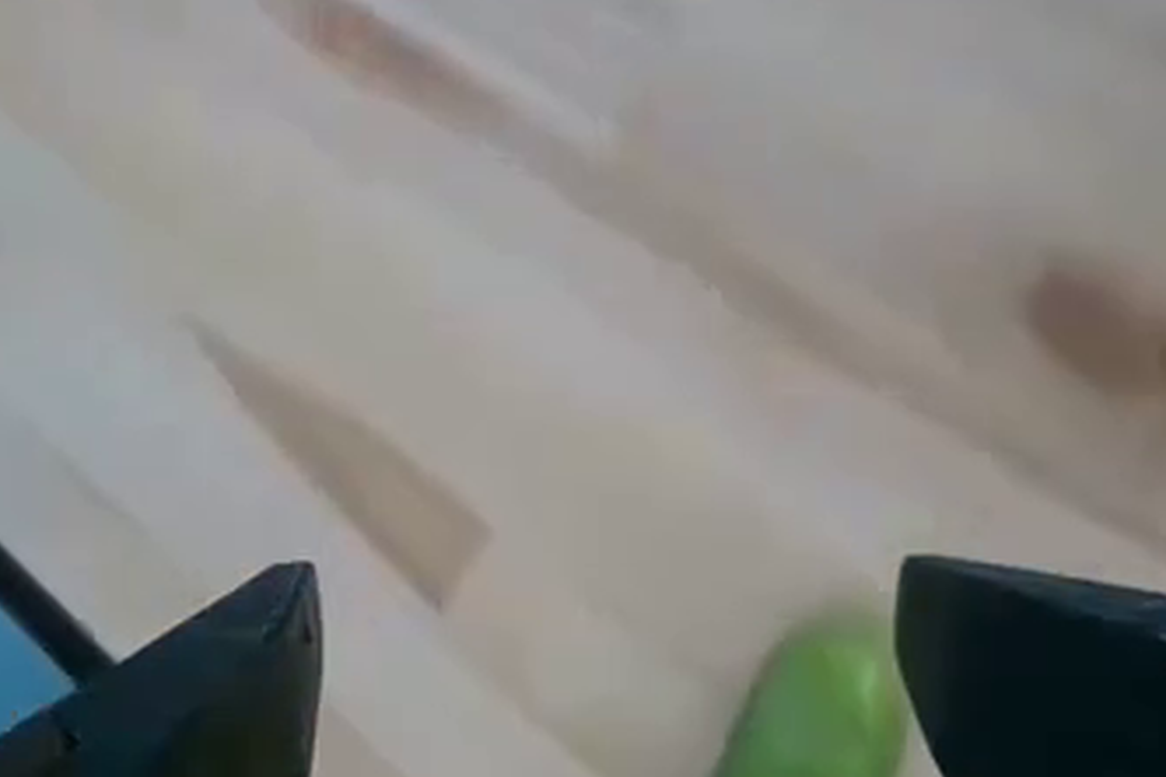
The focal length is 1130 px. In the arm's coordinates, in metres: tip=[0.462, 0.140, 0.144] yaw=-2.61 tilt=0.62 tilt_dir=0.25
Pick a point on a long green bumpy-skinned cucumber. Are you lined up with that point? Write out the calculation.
Long green bumpy-skinned cucumber: pixel (810, 761)
Going straight down, the gripper lands at: (965, 389)
Offset right in the picture ≈ -0.017 m
Offset up in the picture ≈ -0.071 m
Picture right, in the arm's axes = (cos(yaw), sin(yaw)) = (cos(-2.61), sin(-2.61)) = (-0.862, -0.507)
Picture up, in the arm's axes = (-sin(yaw), cos(yaw)) = (0.507, -0.862)
Move = offset right · picture right + offset up · picture up = -0.017 · (-0.862, -0.507) + (-0.071) · (0.507, -0.862) = (-0.021, 0.070) m
Goal = tip + move = (0.462, 0.140) + (-0.021, 0.070) = (0.441, 0.210) m
Length of the move = √((-0.021)² + 0.070²) = 0.073 m
Lined up (within 0.02 m)? 0.073 ≥ 0.02, so no
